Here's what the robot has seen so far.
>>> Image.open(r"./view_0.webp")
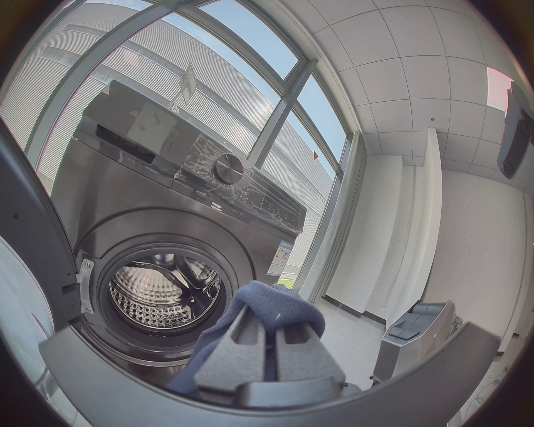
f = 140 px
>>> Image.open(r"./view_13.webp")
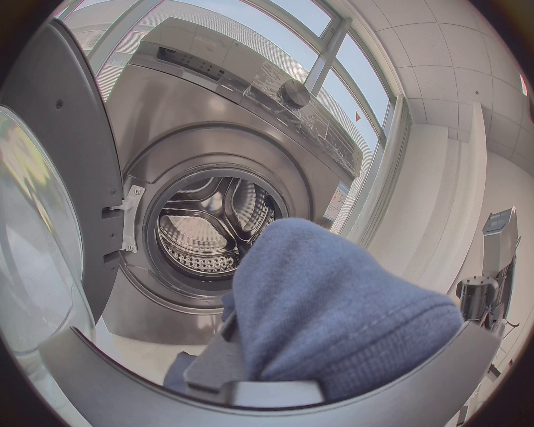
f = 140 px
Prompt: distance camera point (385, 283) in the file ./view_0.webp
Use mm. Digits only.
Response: 1689

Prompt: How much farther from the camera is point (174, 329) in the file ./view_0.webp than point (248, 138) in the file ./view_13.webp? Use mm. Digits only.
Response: 75

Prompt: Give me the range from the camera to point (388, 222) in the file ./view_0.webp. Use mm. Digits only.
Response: 1900

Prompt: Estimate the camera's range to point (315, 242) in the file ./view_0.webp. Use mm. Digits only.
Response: 2076

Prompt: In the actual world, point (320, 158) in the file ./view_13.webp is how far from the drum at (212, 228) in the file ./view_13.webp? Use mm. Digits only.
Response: 478

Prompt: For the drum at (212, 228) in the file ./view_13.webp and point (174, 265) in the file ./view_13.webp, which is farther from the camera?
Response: drum at (212, 228) in the file ./view_13.webp

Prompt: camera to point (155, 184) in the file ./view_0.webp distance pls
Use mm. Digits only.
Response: 203

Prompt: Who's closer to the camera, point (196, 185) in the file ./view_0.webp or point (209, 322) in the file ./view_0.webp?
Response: point (196, 185) in the file ./view_0.webp

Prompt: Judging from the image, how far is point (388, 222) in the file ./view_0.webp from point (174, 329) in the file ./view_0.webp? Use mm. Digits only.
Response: 2747

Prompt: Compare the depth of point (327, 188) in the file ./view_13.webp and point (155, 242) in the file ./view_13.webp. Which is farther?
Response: point (327, 188) in the file ./view_13.webp

